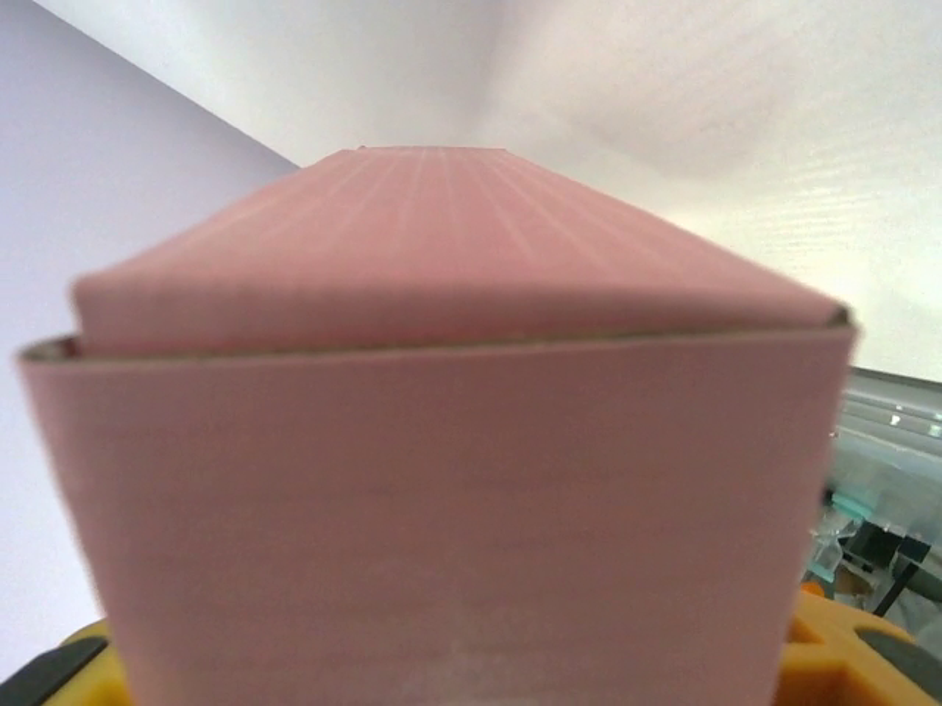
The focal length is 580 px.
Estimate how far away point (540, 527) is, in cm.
4.9
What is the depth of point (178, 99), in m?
0.637
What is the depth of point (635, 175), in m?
0.193
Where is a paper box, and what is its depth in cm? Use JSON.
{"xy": [436, 427], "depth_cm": 4.6}
